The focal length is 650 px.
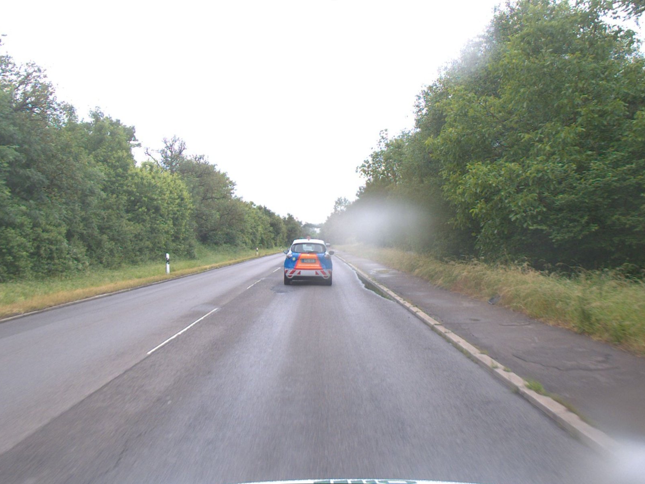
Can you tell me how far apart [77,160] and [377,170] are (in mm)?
40473

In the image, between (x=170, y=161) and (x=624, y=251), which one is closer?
(x=624, y=251)

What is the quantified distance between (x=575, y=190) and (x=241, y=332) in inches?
368

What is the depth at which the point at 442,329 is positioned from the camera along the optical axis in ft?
36.1

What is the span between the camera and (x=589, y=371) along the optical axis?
7174 mm

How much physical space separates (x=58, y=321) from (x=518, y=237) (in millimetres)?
11027

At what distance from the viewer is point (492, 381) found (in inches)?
281

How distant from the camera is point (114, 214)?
35205 mm

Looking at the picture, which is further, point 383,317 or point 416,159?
point 416,159

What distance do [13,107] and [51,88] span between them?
109 inches

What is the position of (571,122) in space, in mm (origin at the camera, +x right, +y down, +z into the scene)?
(7277, -3342, 18881)

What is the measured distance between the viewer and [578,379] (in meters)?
6.84

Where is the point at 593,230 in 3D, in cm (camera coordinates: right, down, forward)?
(747, -30, 1788)

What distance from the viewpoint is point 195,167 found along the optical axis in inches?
2309

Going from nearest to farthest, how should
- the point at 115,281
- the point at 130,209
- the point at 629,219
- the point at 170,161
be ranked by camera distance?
the point at 629,219 < the point at 115,281 < the point at 130,209 < the point at 170,161

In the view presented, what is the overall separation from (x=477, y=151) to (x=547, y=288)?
923 cm

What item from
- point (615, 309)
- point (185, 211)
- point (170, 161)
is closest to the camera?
point (615, 309)

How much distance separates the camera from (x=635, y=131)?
1662 cm

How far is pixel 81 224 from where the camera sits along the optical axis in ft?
102

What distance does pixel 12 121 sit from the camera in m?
25.1

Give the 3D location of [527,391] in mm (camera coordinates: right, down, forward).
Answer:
(2041, 1419, 6478)

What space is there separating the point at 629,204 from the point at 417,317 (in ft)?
21.2

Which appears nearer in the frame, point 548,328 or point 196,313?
point 548,328
